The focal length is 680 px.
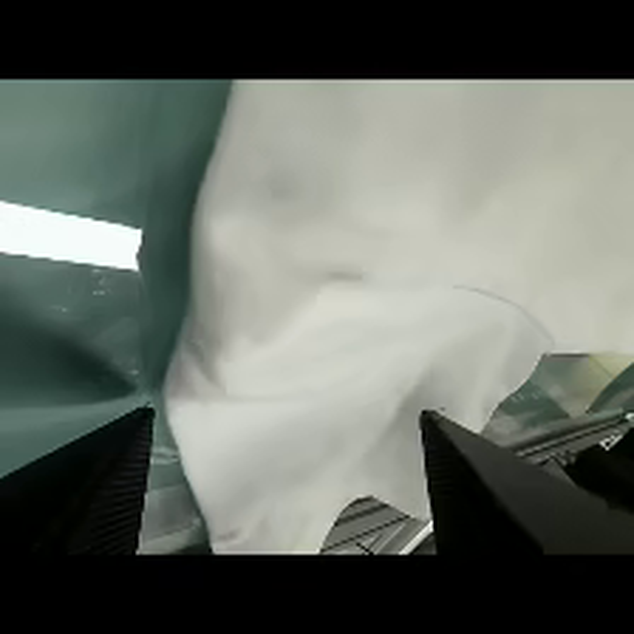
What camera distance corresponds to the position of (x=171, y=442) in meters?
0.21

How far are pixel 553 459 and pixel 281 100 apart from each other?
0.54 metres

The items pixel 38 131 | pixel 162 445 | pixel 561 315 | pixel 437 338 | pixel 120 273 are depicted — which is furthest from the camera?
pixel 561 315

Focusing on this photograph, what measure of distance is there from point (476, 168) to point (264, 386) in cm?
9.0

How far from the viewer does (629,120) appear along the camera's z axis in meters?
0.24

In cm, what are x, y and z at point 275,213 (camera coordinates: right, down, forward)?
(-0.4, -2.6, 15.7)

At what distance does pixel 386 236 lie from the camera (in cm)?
19.3

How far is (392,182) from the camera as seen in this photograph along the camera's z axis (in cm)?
17.5

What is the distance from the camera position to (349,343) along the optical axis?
22.3cm

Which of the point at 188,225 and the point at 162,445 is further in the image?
the point at 162,445

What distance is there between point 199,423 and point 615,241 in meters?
0.22

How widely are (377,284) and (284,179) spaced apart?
0.223ft

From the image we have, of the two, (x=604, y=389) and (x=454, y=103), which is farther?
(x=604, y=389)

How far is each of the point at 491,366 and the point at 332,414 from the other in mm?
106

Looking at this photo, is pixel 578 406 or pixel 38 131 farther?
pixel 578 406

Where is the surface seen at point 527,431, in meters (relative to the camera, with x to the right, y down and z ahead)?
(0.178, 0.079, 0.520)

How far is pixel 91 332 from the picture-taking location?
0.15 meters

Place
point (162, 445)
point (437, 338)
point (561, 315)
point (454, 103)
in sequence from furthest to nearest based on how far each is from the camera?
point (561, 315), point (437, 338), point (162, 445), point (454, 103)

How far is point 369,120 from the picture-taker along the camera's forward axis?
0.15 meters

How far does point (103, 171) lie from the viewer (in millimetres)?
121

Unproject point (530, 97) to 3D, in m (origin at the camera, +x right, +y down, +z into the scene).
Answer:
(0.066, -0.064, 0.190)

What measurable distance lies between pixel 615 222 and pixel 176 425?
0.707 ft

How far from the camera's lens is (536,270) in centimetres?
28.3
